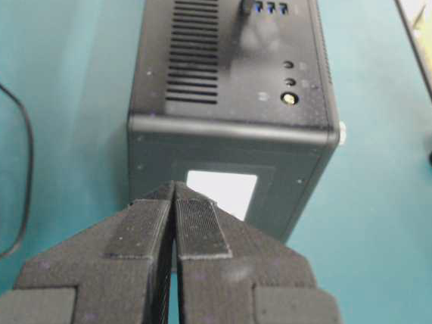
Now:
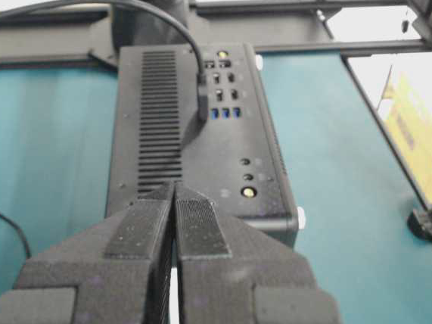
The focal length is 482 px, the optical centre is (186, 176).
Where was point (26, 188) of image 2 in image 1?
[34, 72]
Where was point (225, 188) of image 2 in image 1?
[263, 91]
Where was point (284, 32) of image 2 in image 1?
out of view
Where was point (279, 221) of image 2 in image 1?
[319, 134]
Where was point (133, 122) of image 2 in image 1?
[166, 5]
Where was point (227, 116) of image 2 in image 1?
[271, 11]
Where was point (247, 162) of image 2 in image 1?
[291, 65]
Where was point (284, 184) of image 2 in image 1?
[329, 94]
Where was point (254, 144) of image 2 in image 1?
[300, 46]
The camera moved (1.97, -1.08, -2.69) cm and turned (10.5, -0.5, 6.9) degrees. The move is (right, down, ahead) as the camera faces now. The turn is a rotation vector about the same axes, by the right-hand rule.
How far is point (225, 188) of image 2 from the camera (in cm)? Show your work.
Same point in image 1: (263, 91)
Lens distortion: small
Corrected for the turn = (263, 91) rotated by (-10.5, 0.5, -6.9) degrees = (261, 171)
Shift in x = 261 − 225 = 36 px
Pixels from centre = 261 − 186 = 75 px
Depth = (focal length × move right − pixels from centre × move ahead) ÷ shift = (482 × 1.97 − 75 × (-2.69)) ÷ 36 = (949.54 − (-201.75)) ÷ 36 = 1151.29 ÷ 36 = 32.0 cm
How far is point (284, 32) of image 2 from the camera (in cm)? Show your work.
Same point in image 1: out of view, so can't triangulate
Estimated depth ≈ 86.3 cm
